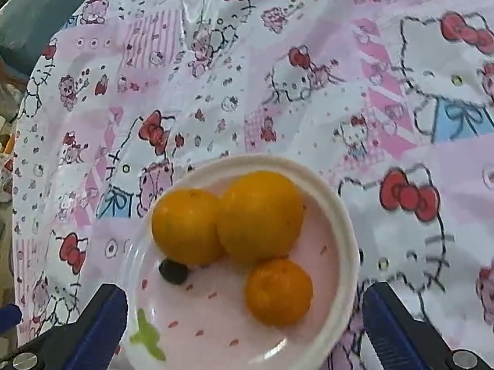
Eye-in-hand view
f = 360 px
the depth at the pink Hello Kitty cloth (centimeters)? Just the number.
21.8
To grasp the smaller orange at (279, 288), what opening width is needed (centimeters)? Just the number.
4.4
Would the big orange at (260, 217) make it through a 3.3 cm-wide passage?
no
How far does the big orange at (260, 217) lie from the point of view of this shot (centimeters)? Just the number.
22.7
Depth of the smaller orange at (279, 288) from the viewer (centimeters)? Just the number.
21.7
